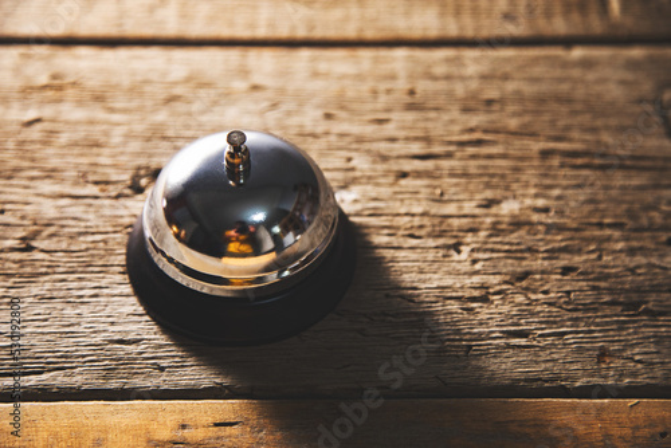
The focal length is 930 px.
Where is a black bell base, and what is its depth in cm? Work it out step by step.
Pixel: (242, 315)
Edge pixels: (140, 302), (346, 289)
Size in pixels = √((346 - 140)² + (302 - 289)²) = 206 px
Real size ≈ 7.7 cm
Distance = focal length × real size / size in pixels = 930 × 7.7 / 206 = 34.8 cm
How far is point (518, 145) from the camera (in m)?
0.412
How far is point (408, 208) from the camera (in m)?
0.389
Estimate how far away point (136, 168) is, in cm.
39.6
